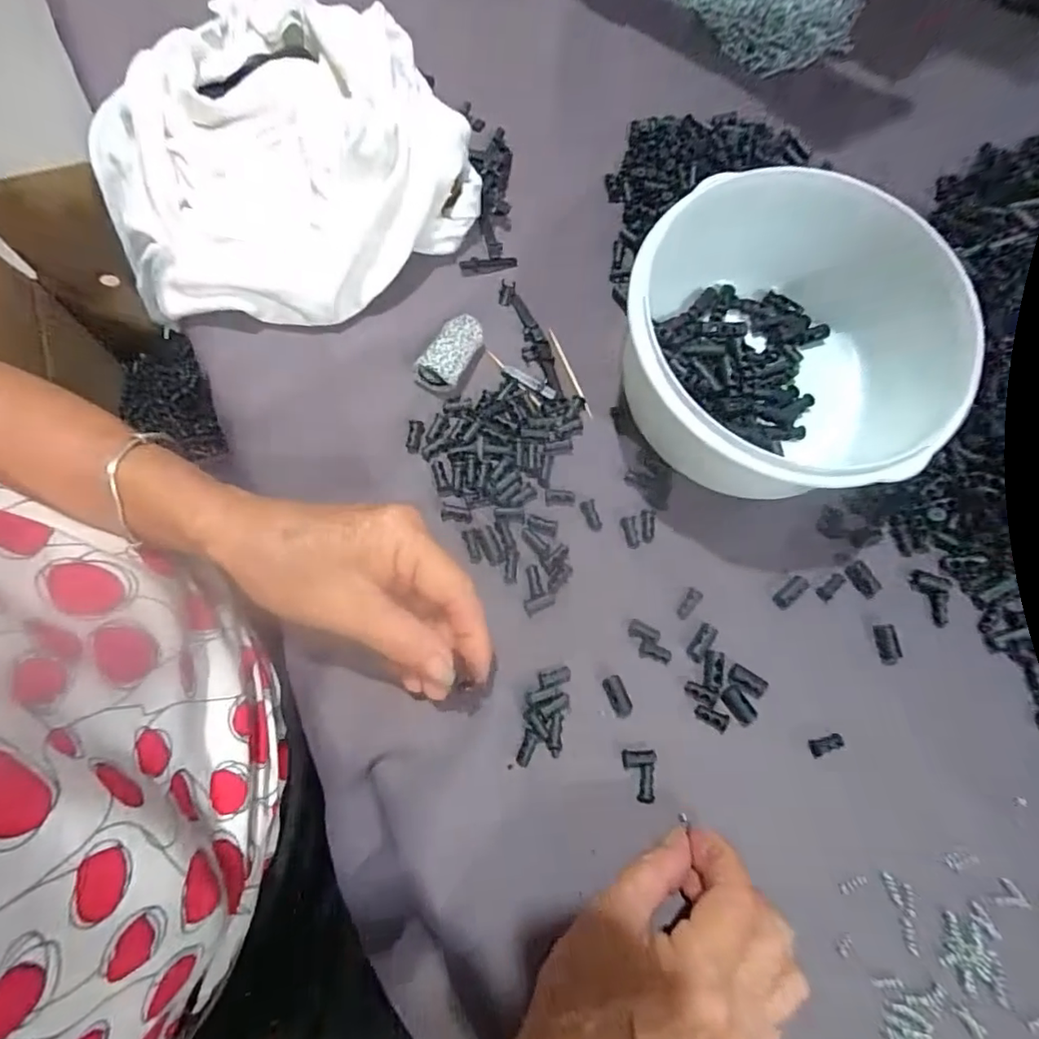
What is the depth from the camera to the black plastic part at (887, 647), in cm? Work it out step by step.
Edge pixels: (882, 624), (893, 664)
True size parallel to the image plane ≈ 2.2 cm
Size in the image = √((893 − 882)² + (664 − 624)²) = 41 px
Focal length ≈ 550 px
Depth = focal length × true size / size in the image = 550 × 2.2 / 41 = 29.5 cm
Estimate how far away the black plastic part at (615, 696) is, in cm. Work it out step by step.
Edge pixels: (608, 676), (627, 717)
True size parallel to the image plane ≈ 2.3 cm
Size in the image = √((627 − 608)² + (717 − 676)²) = 45 px
Depth = focal length × true size / size in the image = 550 × 2.3 / 45 = 28.1 cm
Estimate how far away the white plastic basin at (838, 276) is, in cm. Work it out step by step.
Edge pixels: (624, 337), (984, 337)
True size parallel to the image plane ≈ 18.7 cm
Size in the image = 984 − 624 = 360 px
Depth = focal length × true size / size in the image = 550 × 18.7 / 360 = 28.6 cm
